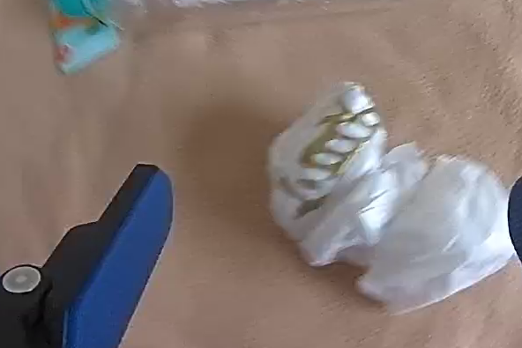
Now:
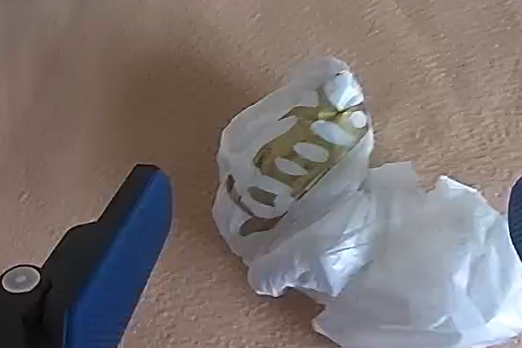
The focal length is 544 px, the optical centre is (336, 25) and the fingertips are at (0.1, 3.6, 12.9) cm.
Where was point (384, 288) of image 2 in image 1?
[407, 229]
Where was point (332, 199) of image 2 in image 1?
[360, 177]
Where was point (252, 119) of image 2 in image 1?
[292, 134]
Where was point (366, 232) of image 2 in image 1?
[387, 194]
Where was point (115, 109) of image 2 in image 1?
[180, 151]
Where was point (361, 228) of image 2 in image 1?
[383, 192]
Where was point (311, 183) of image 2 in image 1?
[342, 166]
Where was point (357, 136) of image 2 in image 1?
[372, 130]
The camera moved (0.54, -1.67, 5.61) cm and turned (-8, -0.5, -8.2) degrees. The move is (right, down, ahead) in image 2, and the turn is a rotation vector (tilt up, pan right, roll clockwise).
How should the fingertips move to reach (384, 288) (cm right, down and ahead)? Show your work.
Match in image 1: (407, 229)
Lens distortion: significant, but it mostly cancels in the depth
Without the rotation = (407, 229) rotated by (8, 0.5, 8.2) degrees = (385, 154)
Shift in y = 154 - 288 = -134 px
Pixels from centre = 154 - 25 = 129 px
Depth = (focal length * move down - pixels from centre * move ahead) / shift = (544 * (-1.67) - 129 * 5.61) / (-134) = (-908.48 - 723.69) / (-134) = -1632.17 / (-134) = 12.2 cm
Right of the camera ≈ 1.2 cm
Down from the camera ≈ 6.4 cm
From the fingertips = (right, down, depth) - fingertips = (1.2, 6.4, 12.2) - (0.1, 3.6, 12.9) = (1.1, 2.8, -0.7) cm
Between the fingers? no
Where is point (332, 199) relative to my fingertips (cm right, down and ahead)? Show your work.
Match in image 1: (360, 177)
Lens distortion: small
Without the rotation = (360, 177) rotated by (8, 0.5, 8.2) degrees = (348, 100)
Shift in y = 100 - 199 = -99 px
Pixels from centre = 100 - 25 = 75 px
Depth = (focal length * move down - pixels from centre * move ahead) / shift = (544 * (-1.67) - 75 * 5.61) / (-99) = (-908.48 - 420.75) / (-99) = -1329.23 / (-99) = 13.4 cm
Right of the camera = (x - centre x) * depth / focal length = (332 - 336) * 13.4 / 544 = -0.1 cm
Down from the camera = (y - centre y) * depth / focal length = (199 - 25) * 13.4 / 544 = 4.3 cm
From the fingertips = (right, down, depth) - fingertips = (-0.1, 4.3, 13.4) - (0.1, 3.6, 12.9) = (-0.2, 0.7, 0.5) cm
Between the fingers? yes
